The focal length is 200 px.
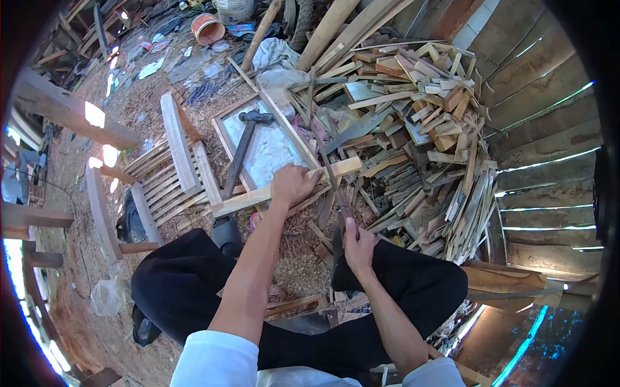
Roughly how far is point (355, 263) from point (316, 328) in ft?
0.904

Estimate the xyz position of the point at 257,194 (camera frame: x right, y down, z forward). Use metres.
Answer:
(-0.117, 0.002, 0.482)

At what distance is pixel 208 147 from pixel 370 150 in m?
0.679

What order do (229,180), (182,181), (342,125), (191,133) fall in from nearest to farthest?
(182,181), (229,180), (191,133), (342,125)

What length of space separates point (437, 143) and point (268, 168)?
1.819 feet

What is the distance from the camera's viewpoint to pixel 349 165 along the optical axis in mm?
494

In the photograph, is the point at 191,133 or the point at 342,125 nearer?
the point at 191,133

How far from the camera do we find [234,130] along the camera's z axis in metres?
0.561

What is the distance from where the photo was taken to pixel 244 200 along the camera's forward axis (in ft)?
1.570

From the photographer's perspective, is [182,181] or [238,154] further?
[238,154]

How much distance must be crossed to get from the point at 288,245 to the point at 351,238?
39.2 centimetres

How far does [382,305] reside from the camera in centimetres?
32.2

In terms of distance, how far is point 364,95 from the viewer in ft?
2.217

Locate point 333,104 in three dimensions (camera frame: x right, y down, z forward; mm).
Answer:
(129, -406, 839)

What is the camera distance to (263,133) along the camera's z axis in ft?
1.838

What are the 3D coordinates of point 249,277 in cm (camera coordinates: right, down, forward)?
(-7.4, 11.2, 24.2)

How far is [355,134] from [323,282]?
56.9 centimetres

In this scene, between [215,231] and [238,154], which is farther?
[215,231]

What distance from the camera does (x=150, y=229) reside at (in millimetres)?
610

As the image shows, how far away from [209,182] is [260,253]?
0.503 m

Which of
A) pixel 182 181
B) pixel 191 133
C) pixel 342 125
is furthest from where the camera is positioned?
pixel 342 125

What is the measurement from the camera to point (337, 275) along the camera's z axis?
678 mm

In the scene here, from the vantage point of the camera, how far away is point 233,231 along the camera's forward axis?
2.204ft
